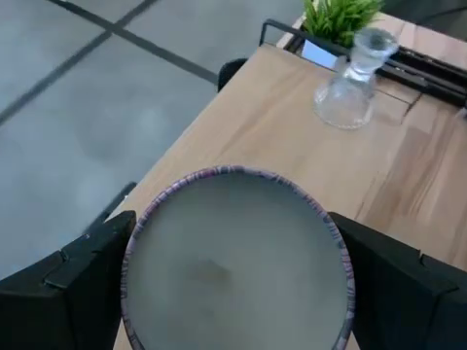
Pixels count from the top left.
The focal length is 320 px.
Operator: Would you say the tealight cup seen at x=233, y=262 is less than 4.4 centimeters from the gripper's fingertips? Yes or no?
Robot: yes
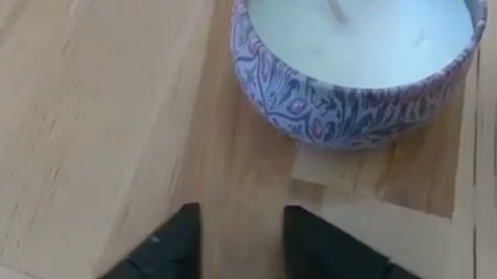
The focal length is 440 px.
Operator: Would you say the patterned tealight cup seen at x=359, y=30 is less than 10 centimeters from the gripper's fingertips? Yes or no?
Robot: yes
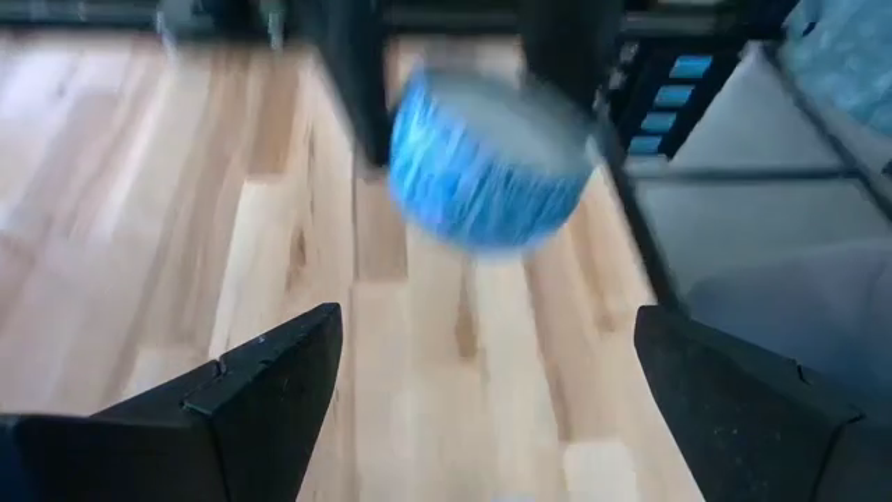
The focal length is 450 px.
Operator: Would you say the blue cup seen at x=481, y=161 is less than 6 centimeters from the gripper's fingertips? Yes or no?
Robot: yes
